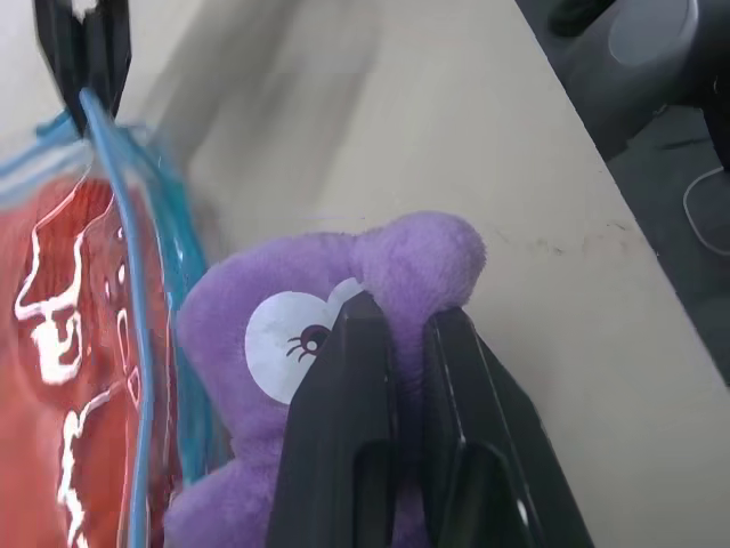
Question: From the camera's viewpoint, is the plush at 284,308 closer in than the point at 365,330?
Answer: nope

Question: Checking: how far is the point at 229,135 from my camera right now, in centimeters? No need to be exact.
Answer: Somewhere near 26 cm.

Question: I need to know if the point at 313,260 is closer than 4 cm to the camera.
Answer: nope

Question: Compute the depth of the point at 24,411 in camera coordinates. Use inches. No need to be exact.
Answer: Looks like 6 in.

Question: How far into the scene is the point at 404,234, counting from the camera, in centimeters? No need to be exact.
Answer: 9 cm.

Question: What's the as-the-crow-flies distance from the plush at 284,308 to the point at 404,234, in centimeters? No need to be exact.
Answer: Close to 3 cm.

